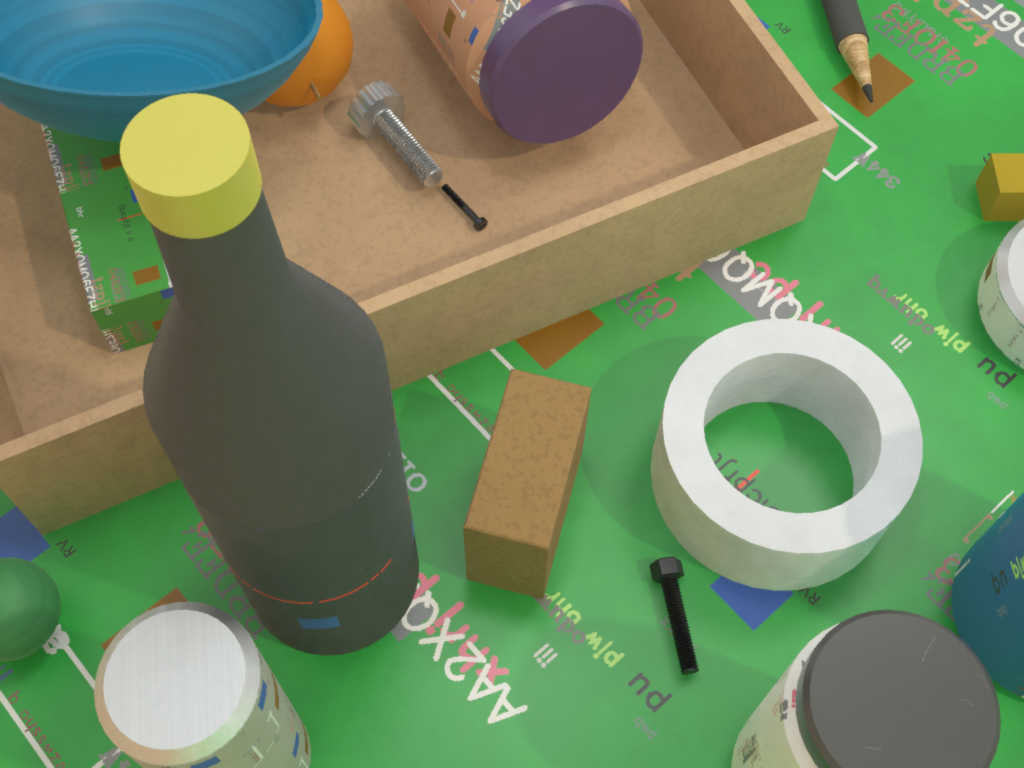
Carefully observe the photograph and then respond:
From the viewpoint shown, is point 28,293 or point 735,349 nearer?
point 735,349

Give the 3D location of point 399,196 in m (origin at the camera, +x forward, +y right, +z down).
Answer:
(0.653, -0.058, -0.096)

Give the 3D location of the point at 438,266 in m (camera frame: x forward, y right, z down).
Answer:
(0.633, -0.037, -0.059)

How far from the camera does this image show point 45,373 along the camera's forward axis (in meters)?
0.603

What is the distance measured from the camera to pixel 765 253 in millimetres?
642

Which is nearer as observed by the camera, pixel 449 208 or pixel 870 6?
pixel 449 208

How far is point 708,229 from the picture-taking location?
613 mm

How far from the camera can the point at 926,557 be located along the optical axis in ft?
1.865

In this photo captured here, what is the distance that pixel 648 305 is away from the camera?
2.059 feet

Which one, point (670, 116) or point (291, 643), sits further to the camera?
point (670, 116)

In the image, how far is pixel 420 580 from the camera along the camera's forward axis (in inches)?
22.09

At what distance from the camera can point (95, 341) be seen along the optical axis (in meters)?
0.612

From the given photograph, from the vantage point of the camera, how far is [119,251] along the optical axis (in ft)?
1.924

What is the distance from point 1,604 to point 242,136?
296 millimetres

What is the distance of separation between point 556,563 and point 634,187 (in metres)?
0.208

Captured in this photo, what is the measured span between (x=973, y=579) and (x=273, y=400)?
317 millimetres

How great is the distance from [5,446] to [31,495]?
37mm
